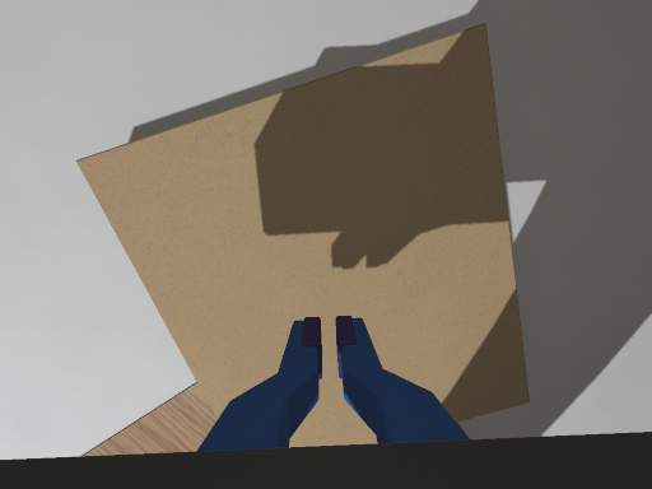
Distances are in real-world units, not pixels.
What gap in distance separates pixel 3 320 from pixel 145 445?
0.129 meters

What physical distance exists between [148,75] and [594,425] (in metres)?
0.395

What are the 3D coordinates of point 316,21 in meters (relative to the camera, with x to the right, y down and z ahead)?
(-0.005, -0.112, 0.137)

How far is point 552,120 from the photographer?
0.155 m

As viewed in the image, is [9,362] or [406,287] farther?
[9,362]

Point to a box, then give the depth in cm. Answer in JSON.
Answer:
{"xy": [334, 232], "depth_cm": 13.6}

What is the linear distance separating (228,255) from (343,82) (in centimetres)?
9.6

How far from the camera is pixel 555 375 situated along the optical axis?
0.673 ft

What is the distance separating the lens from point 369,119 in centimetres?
12.2

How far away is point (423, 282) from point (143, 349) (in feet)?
0.614

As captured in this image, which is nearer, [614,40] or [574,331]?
[614,40]

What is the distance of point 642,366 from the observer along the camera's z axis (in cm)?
20.6

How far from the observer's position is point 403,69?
11.7 cm

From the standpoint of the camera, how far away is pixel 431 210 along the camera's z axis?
135 millimetres

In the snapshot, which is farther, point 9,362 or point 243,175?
point 9,362

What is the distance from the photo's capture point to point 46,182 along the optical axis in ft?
0.503

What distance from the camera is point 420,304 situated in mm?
149

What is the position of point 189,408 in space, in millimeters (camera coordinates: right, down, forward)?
(-99, 119, 198)
